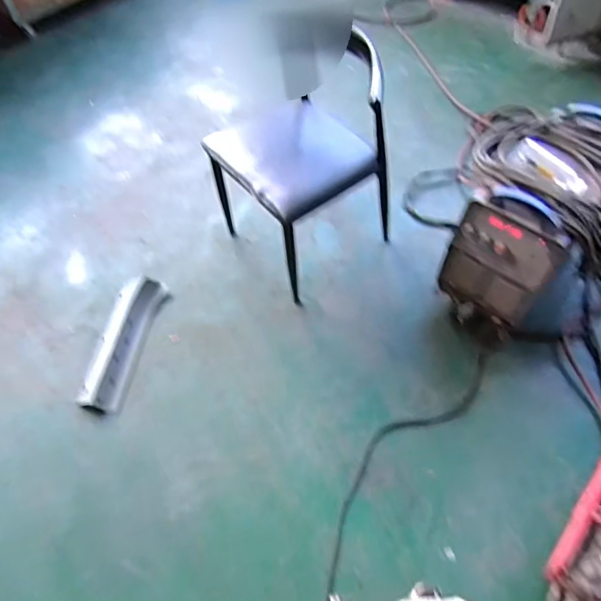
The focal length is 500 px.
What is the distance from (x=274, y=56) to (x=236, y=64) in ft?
0.665

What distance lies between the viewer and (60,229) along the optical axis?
2.073 metres

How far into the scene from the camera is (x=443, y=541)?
1346 millimetres

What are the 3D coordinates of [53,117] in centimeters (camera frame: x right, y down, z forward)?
(-125.2, -92.7, 254.4)

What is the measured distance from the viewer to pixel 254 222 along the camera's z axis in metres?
2.008

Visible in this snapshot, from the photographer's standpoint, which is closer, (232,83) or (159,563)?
(159,563)

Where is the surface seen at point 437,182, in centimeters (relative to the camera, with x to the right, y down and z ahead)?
(56.3, -48.7, 207.0)

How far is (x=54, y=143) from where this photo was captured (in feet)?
7.971

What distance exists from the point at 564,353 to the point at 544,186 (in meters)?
0.542

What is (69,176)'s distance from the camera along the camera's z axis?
2.269m

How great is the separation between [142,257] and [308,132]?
32.25 inches

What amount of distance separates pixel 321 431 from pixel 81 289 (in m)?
1.066

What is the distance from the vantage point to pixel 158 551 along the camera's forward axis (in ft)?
4.499

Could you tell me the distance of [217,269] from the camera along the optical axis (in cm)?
190.2

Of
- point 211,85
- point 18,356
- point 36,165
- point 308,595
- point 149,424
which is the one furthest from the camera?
point 211,85

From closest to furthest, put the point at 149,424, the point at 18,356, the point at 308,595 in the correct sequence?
the point at 308,595
the point at 149,424
the point at 18,356

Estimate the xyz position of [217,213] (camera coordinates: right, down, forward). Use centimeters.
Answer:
(-33.6, -35.4, 203.8)

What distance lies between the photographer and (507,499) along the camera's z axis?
1409mm

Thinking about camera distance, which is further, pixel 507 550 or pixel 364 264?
pixel 364 264

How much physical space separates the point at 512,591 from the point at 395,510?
33.7cm

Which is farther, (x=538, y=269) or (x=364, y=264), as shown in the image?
(x=364, y=264)

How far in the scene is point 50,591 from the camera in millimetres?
1327

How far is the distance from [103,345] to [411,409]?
1056 mm
